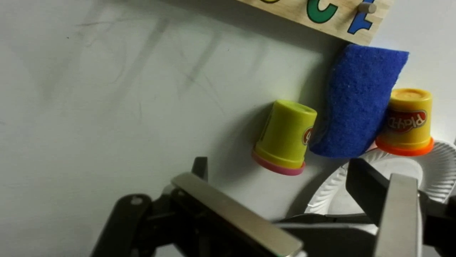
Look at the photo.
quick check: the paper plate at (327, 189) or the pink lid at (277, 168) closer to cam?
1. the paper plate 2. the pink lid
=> 2
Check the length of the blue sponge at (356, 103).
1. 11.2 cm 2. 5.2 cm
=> 1
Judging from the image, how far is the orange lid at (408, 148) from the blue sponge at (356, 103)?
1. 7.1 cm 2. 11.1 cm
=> 1
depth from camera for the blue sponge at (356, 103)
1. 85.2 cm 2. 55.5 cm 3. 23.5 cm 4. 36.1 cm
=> 3
